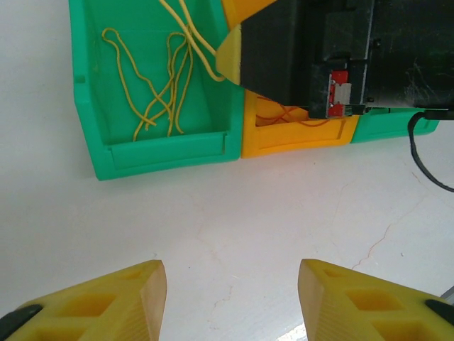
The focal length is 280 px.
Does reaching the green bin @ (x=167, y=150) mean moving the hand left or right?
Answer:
left
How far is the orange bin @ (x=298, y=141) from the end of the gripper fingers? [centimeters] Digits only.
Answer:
19.2
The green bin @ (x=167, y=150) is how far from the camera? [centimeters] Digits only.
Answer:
22.6
